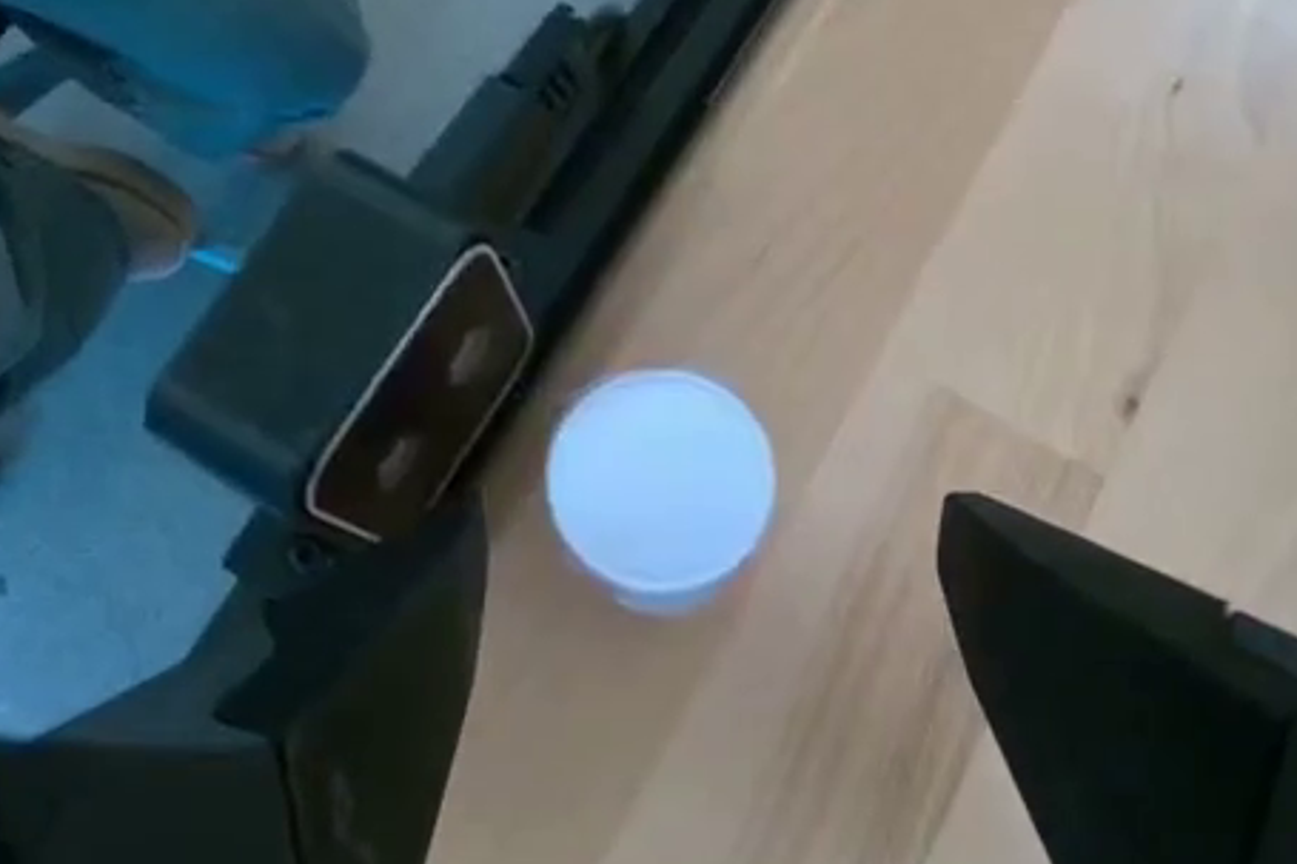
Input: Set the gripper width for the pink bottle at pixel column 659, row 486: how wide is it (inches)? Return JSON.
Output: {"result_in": 1.0}
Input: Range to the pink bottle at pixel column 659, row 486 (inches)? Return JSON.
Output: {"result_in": 4.2}
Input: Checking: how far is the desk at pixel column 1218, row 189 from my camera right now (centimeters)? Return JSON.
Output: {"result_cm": 18.3}
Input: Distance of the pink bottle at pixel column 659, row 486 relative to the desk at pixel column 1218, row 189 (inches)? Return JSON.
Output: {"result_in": 5.7}
